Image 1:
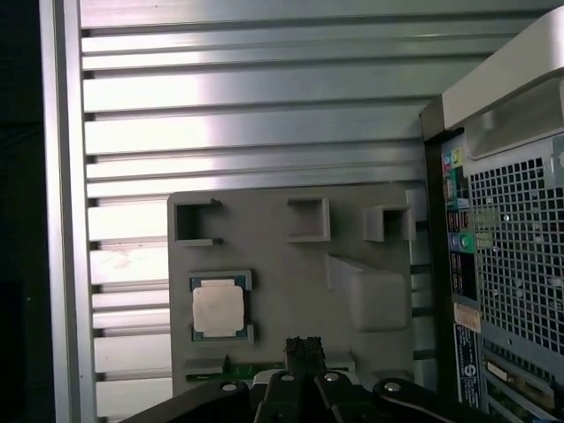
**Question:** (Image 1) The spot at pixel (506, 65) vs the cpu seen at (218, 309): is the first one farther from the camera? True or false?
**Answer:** False

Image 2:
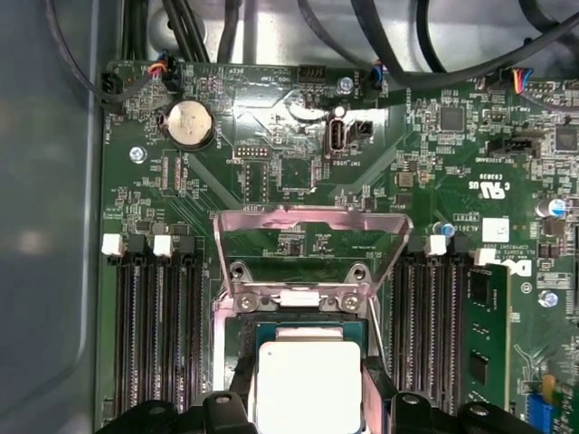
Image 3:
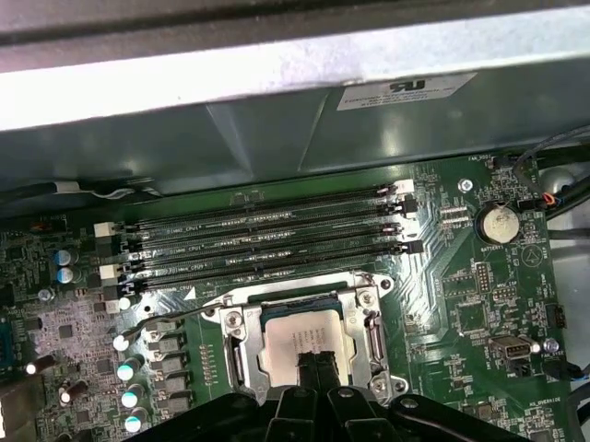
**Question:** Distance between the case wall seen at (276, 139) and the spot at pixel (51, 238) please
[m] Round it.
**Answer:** approx 0.14 m

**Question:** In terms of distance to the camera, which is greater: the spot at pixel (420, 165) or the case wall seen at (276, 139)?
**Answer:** The spot at pixel (420, 165) is the farther one.

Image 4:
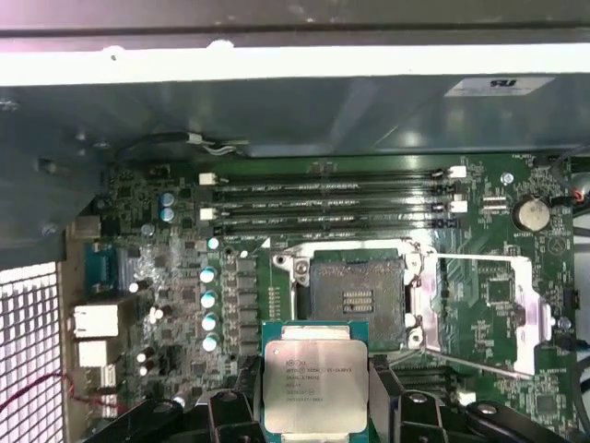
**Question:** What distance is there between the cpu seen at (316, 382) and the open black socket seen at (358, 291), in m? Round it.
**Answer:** It's about 0.09 m.

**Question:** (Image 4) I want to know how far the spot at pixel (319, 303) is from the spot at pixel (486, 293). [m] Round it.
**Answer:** The distance is about 0.11 m.

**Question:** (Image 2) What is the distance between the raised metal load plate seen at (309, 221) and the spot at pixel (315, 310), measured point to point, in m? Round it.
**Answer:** Somewhere around 0.04 m.

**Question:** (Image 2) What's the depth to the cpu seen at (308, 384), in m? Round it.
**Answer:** It's about 0.15 m away.

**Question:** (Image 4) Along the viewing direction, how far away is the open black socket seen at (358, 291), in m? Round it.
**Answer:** Somewhere near 0.23 m.

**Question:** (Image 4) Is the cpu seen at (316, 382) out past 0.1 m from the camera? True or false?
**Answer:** True

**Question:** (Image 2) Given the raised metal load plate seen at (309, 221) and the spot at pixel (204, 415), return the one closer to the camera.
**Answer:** The closer one is the spot at pixel (204, 415).

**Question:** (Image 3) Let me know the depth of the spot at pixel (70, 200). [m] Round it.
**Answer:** 0.17 m, roughly.

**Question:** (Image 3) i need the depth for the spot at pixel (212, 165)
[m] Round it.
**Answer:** Roughly 0.15 m.

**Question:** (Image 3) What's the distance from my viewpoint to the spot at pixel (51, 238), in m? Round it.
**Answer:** Approximately 0.19 m.

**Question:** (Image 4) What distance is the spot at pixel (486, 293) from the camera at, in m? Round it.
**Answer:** Approximately 0.23 m.

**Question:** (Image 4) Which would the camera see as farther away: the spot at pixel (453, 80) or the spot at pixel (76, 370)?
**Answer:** I'd go with the spot at pixel (76, 370).

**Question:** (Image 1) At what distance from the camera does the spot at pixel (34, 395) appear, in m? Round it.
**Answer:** Maybe 1.12 m.

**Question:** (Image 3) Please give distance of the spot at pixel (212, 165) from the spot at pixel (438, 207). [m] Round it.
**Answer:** approx 0.12 m

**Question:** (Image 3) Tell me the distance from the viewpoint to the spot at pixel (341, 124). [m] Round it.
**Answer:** The camera is 0.11 m from the spot at pixel (341, 124).

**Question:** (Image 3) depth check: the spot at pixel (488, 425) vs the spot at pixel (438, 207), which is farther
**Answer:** Looks like the spot at pixel (438, 207).

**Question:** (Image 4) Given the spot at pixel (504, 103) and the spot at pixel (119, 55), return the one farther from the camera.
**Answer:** It would be the spot at pixel (504, 103).

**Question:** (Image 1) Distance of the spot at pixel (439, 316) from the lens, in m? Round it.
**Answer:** The camera is 0.31 m from the spot at pixel (439, 316).

